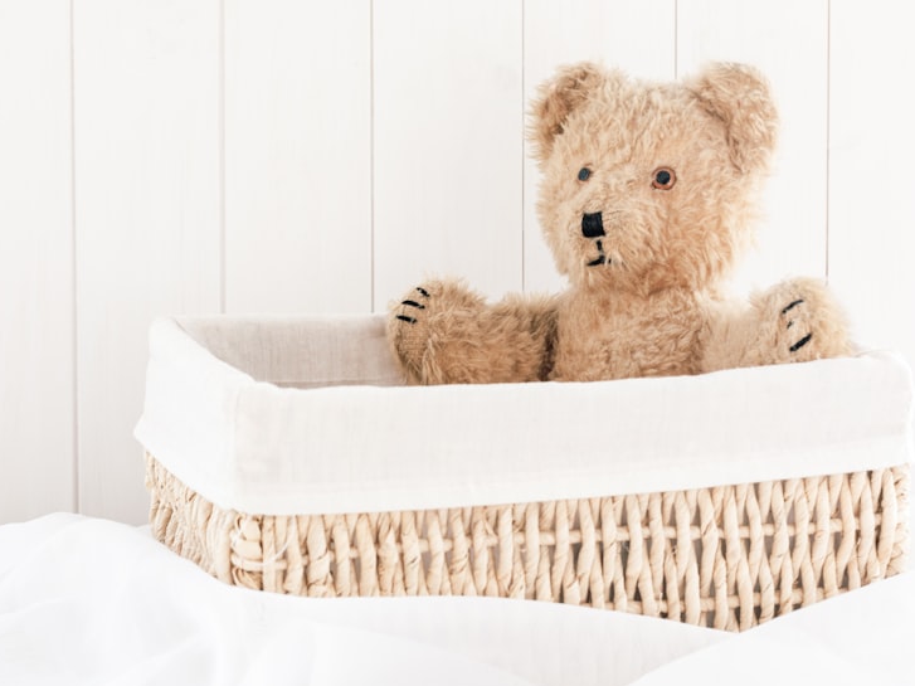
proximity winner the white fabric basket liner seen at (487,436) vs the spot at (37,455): The white fabric basket liner seen at (487,436).
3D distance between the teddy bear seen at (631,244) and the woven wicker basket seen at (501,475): 201 mm.
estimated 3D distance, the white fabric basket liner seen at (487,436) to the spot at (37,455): 434 mm.
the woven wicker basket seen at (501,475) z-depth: 761 mm.
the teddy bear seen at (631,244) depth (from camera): 907 mm.
